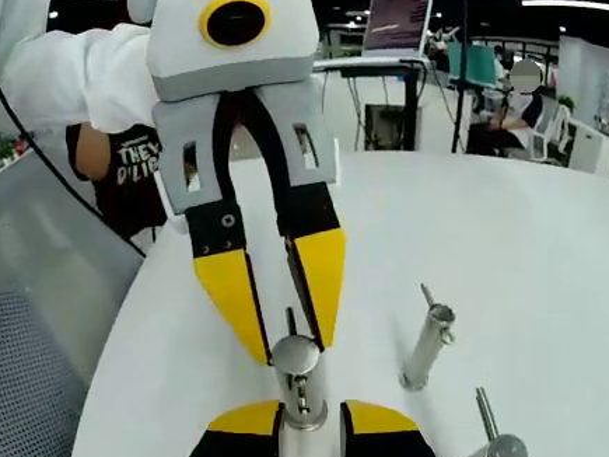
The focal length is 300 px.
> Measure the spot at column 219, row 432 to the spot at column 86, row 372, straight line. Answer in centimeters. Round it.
19 cm
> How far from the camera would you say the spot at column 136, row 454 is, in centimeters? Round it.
12 cm
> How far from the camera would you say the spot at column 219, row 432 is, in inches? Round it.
3 in
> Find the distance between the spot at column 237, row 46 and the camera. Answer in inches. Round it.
4 in
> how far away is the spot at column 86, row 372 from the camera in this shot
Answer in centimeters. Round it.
17 cm
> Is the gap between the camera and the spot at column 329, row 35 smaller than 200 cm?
no
